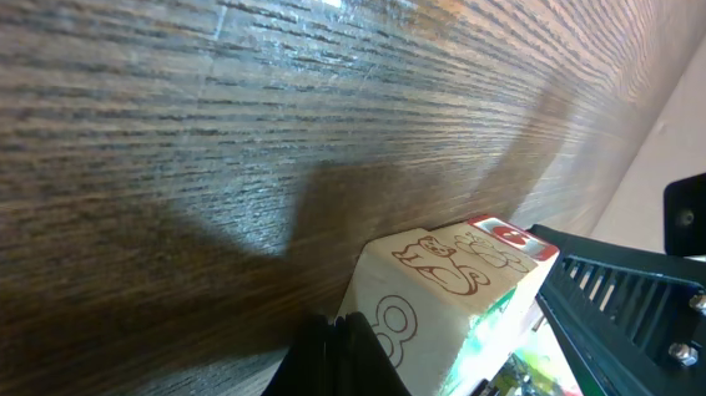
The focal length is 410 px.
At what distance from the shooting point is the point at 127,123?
4.3cm

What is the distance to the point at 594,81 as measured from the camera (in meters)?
0.202

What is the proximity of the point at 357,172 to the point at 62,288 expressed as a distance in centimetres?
5.2

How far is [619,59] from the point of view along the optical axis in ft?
0.735

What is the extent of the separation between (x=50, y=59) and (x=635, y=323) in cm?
19.1

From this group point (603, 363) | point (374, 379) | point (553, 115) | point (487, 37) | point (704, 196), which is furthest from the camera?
point (704, 196)

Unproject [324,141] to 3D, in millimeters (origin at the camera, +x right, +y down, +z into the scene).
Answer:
(-5, -10, 69)

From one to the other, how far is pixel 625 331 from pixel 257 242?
15.4 centimetres

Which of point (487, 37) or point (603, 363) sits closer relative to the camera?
point (487, 37)

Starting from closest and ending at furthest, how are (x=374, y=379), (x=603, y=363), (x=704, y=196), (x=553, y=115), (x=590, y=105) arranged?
1. (x=374, y=379)
2. (x=603, y=363)
3. (x=553, y=115)
4. (x=704, y=196)
5. (x=590, y=105)

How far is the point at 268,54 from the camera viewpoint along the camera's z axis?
0.052 m

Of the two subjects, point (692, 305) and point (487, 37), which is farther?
point (692, 305)

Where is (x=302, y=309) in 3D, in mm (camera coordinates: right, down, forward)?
(-11, 25, 89)

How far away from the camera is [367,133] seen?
3.05 inches

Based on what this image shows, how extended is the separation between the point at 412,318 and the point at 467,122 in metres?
0.054

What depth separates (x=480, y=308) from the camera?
8.6cm

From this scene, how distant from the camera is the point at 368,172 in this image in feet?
0.275

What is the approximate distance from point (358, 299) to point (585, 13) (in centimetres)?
12.9

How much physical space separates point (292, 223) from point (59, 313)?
0.120 feet

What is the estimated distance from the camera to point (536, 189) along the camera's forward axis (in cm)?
21.8

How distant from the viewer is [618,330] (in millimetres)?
149

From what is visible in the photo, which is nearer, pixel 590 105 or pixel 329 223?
pixel 329 223

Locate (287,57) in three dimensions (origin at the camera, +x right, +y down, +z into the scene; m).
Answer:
(-0.009, -0.019, 0.055)
